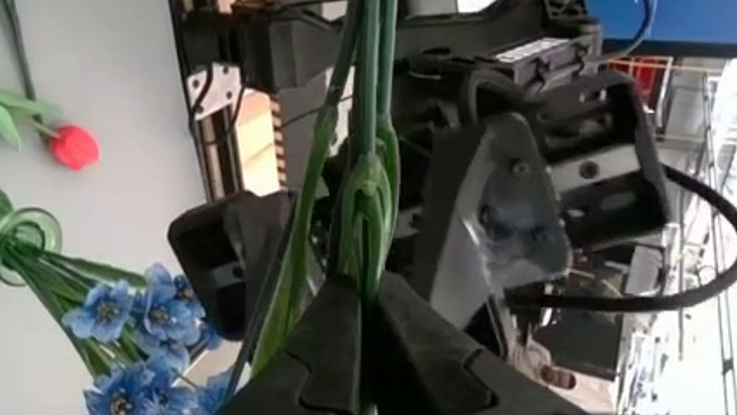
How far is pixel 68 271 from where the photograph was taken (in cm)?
30.5

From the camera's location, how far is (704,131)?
4729 mm

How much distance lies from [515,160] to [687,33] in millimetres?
682

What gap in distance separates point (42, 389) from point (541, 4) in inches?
23.30

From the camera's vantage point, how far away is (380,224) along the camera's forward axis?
10.3 centimetres

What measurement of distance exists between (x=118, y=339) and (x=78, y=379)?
369 mm

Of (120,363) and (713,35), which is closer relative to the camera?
(120,363)

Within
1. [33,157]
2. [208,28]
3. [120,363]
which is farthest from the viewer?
[208,28]

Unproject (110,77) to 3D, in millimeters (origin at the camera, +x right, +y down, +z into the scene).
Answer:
(-251, -126, 520)

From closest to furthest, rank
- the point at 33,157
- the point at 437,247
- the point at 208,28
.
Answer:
the point at 437,247
the point at 33,157
the point at 208,28

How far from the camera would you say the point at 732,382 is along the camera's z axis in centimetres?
479.6

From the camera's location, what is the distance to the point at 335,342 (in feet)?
0.246

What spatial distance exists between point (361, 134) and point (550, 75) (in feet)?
1.169

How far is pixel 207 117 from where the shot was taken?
25.78 inches

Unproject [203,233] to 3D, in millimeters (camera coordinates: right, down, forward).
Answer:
(-73, 12, 242)

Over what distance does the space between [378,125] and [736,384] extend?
5.702m

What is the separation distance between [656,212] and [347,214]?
0.130 meters

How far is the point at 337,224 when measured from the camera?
10.4cm

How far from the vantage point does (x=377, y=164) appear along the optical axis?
104 mm

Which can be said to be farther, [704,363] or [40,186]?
[704,363]

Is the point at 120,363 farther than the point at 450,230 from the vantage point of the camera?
Yes

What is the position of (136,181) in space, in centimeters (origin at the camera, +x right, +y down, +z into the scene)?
(-24.8, -2.8, 57.6)

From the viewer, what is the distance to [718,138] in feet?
15.314
